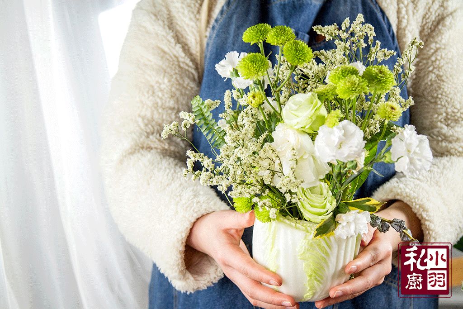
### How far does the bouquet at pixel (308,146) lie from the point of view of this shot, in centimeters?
Its depth is about 64.9 cm.

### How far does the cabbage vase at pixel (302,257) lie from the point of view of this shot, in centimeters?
Its depth is about 73.3 cm.

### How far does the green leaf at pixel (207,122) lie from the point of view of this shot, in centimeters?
Its depth is about 73.6 cm.

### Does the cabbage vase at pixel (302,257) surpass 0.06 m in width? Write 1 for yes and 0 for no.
1

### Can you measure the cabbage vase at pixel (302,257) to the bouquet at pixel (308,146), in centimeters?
Somewhere around 16.9 cm.

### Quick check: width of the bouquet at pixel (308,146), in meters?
Probably around 0.340 m.

